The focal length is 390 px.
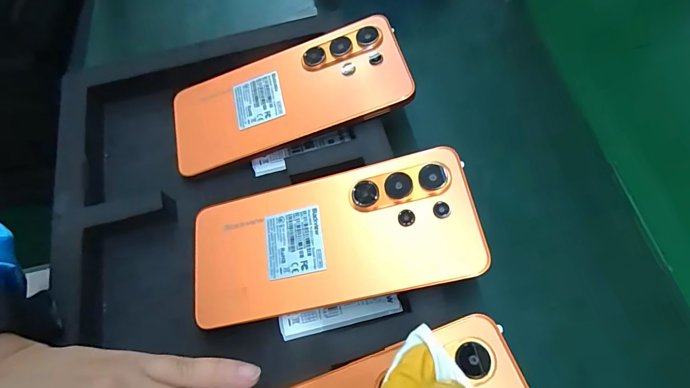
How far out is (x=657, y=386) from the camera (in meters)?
0.216

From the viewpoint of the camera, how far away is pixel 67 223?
24.3 centimetres

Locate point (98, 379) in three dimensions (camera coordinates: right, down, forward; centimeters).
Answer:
(-10.9, 8.2, 17.1)

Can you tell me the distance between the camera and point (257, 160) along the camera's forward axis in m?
0.274

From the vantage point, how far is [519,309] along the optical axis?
238mm

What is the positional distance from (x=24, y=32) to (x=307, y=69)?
0.237 meters

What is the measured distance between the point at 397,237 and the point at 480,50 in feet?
0.668

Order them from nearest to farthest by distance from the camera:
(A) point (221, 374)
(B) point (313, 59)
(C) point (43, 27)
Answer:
(A) point (221, 374)
(B) point (313, 59)
(C) point (43, 27)

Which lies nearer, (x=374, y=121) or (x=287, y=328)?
(x=287, y=328)

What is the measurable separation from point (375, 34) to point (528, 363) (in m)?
0.231

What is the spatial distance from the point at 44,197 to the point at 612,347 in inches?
25.40

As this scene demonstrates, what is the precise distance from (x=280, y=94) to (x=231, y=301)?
0.144 meters

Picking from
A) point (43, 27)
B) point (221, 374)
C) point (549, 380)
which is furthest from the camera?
point (43, 27)

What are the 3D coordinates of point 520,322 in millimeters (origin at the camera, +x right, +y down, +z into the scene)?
(106, 78, 234)

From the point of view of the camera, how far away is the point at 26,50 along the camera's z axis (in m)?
0.327

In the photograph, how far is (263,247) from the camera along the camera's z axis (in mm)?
234

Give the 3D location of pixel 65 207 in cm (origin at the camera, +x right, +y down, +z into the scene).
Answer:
(-18.0, 0.9, 24.9)

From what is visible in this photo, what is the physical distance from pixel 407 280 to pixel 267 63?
187mm

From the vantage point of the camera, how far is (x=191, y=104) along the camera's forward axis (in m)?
0.289

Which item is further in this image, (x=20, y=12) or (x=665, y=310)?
(x=20, y=12)

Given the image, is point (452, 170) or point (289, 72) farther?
point (289, 72)

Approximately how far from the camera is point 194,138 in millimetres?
274

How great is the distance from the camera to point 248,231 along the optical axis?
241 millimetres
